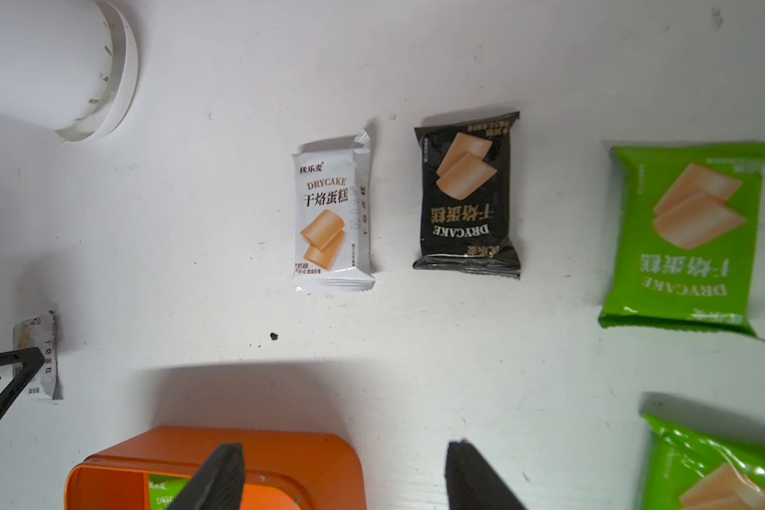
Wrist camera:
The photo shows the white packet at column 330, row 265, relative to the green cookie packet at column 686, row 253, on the left.
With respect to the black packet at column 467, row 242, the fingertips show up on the left side of the frame.
